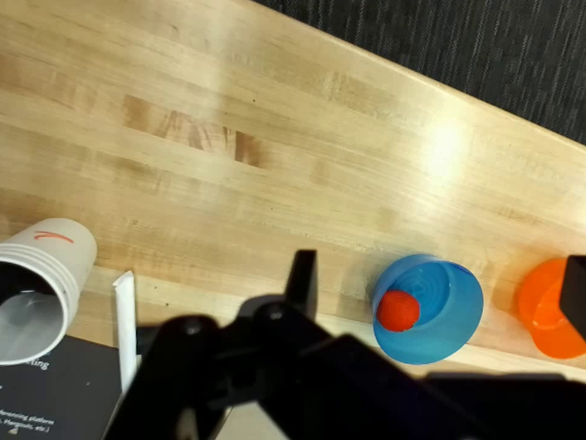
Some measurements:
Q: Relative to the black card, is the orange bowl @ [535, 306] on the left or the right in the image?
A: right
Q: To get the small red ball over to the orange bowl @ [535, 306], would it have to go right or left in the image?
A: right
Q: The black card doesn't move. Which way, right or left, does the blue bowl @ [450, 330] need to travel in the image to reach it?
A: left
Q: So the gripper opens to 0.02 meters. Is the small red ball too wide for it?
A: yes
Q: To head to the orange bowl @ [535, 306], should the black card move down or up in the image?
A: up
